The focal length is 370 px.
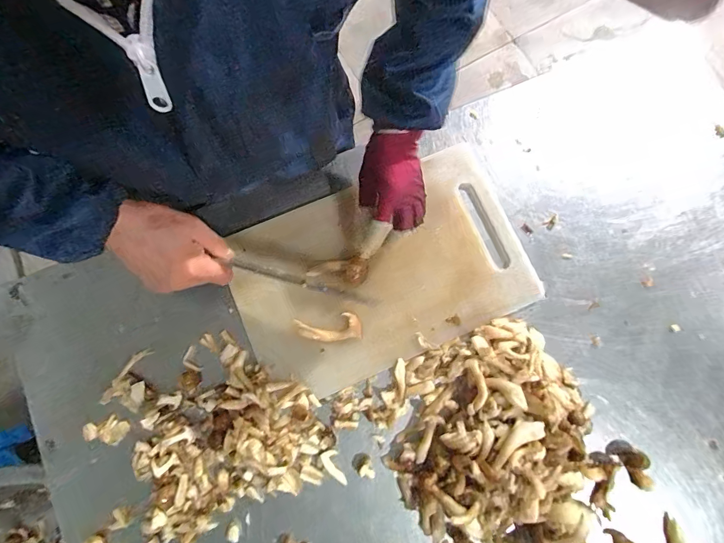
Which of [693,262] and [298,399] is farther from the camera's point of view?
[693,262]

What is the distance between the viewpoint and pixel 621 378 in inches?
19.15

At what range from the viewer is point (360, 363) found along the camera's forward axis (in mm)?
479

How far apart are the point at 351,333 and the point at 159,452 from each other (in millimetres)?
269

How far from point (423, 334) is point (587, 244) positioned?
0.271m

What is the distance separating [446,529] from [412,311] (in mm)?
267

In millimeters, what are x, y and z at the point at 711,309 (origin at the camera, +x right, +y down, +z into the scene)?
(484, 52, 508)

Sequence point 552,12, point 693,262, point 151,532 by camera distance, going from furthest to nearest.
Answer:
point 552,12
point 693,262
point 151,532

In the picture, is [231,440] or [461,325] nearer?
[231,440]

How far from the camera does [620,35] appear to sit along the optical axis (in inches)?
56.38

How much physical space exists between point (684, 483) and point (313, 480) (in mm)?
462

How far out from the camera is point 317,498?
451 mm

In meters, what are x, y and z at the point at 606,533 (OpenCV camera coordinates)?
(0.301, 0.322, 0.452)

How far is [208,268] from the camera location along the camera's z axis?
35.0 centimetres

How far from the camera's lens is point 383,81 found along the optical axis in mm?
412

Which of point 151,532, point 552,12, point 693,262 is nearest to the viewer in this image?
point 151,532

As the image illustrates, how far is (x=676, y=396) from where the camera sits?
1.574 ft

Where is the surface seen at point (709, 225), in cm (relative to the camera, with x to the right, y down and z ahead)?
(51.8, -6.9, 54.7)

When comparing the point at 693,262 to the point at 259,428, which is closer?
the point at 259,428

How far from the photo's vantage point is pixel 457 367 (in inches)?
18.63

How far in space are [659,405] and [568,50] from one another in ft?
4.518

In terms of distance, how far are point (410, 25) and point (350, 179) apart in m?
0.214

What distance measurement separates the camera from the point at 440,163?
53.0 cm
